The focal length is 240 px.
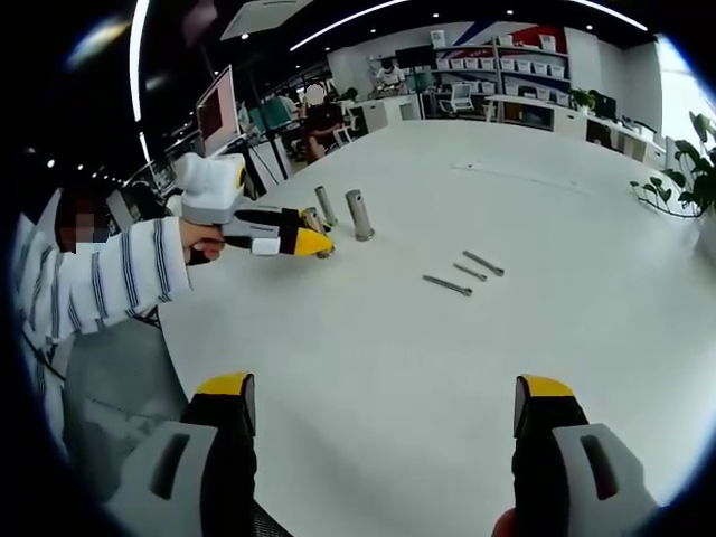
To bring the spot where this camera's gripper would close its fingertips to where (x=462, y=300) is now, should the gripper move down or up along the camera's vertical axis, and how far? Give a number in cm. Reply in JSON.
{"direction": "up", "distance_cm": 3.7}

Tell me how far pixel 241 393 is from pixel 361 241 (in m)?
0.25

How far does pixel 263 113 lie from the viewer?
1379 mm

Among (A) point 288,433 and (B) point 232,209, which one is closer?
(A) point 288,433

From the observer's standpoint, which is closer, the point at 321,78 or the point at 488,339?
the point at 488,339

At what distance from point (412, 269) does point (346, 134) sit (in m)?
2.46

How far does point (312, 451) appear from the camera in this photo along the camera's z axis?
5.39 inches

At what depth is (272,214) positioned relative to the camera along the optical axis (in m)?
0.26

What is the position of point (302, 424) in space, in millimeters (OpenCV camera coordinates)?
(-56, 120, 155)

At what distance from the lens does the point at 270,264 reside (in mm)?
320

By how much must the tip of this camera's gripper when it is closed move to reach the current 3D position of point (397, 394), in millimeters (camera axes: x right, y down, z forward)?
(14, 28, 35)

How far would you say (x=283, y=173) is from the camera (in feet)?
5.93

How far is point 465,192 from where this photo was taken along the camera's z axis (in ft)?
1.13

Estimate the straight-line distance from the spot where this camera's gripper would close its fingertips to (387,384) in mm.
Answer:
49

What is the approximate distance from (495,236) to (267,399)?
0.982 ft

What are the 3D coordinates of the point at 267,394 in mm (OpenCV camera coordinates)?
(-95, 109, 179)

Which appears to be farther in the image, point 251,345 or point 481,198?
point 481,198

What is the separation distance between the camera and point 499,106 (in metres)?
3.18

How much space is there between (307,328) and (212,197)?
0.546 ft

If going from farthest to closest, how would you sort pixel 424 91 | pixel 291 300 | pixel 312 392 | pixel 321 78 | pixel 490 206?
pixel 321 78
pixel 424 91
pixel 490 206
pixel 291 300
pixel 312 392

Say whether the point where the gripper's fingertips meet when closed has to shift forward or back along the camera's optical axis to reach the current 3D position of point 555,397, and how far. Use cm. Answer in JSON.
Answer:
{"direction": "back", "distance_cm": 6.0}

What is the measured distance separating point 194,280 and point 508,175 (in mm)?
629

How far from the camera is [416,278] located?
24.0 centimetres

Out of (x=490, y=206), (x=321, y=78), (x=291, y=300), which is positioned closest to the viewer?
(x=291, y=300)

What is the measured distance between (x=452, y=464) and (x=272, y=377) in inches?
6.63

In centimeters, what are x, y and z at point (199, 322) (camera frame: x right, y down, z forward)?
(-24.9, 7.0, 26.8)

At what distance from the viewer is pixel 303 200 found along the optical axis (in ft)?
1.51
